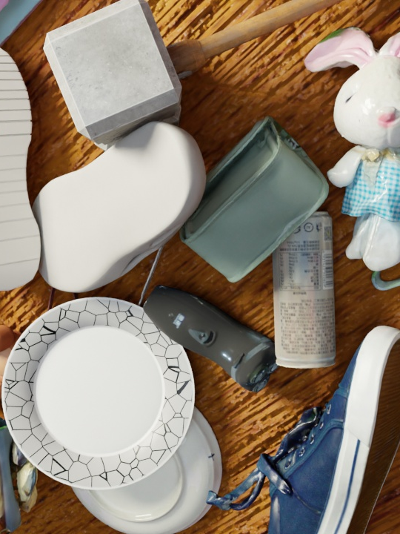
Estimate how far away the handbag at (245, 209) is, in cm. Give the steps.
Edge pixels: (302, 149), (197, 255)
Actual span across the line of sight ≈ 13.0 cm
Span in pixels = √((302 - 197)² + (255 - 149)²) = 149 px
Focal length ≈ 680 px
Distance = focal length · actual span / span in pixels = 680 · 13.0 / 149 = 59.3 cm
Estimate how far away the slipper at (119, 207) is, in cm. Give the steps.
Edge pixels: (39, 265), (204, 165)
Actual span across the line of sight ≈ 17.4 cm
Span in pixels = √((204 - 39)² + (265 - 165)²) = 193 px
Distance = focal length · actual span / span in pixels = 680 · 17.4 / 193 = 61.3 cm
